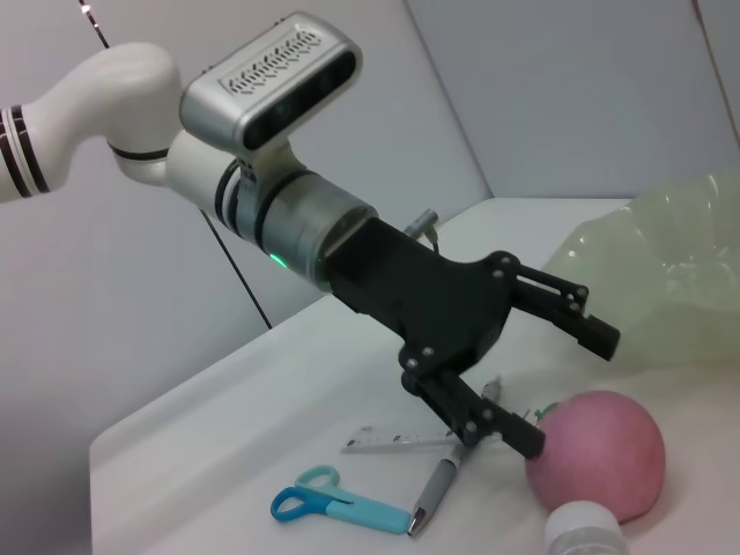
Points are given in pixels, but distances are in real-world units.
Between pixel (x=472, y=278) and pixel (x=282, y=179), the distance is 11.9 centimetres.
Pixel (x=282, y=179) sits 39.1 centimetres from the camera.
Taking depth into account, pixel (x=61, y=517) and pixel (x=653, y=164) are 76.2 centimetres apart.
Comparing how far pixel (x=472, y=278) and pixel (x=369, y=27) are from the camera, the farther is pixel (x=369, y=27).
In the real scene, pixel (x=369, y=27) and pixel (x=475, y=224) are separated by 28.2 centimetres, point to point.
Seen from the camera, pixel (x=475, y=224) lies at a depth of 88.8 centimetres.
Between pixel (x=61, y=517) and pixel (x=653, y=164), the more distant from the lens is pixel (x=61, y=517).
